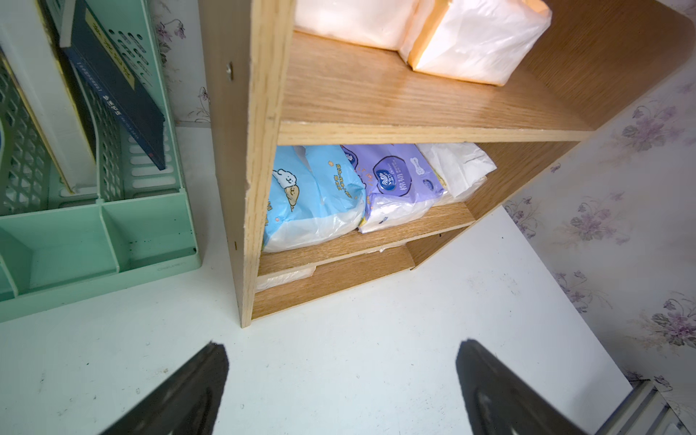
side shift to align with the cream-yellow packs seen at (x=470, y=45):
Right: 7.8 centimeters.
the cream-yellow packs seen at (x=470, y=45) camera range:
15.1 centimeters.
Fingers up or down in cam image for the cream-yellow packs seen at (x=470, y=45):
Up.
